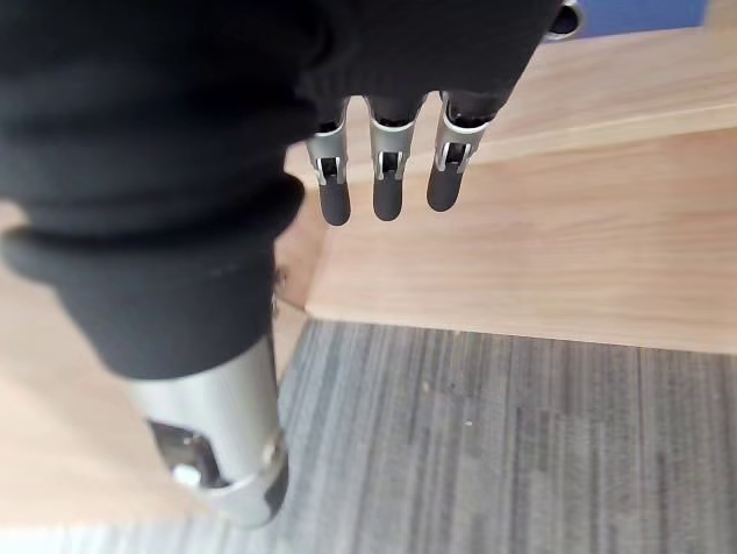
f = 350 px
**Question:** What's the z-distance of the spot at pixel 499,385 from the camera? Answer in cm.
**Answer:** The depth is 60.0 cm.

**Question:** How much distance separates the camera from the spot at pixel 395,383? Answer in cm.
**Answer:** Maybe 71.3 cm.

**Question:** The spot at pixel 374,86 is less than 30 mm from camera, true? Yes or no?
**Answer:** No.

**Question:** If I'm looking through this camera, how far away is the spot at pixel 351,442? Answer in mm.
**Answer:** Roughly 705 mm.

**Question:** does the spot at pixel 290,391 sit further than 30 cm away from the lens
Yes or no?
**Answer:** Yes.

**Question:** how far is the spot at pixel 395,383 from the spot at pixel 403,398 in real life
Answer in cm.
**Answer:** 3.7 cm

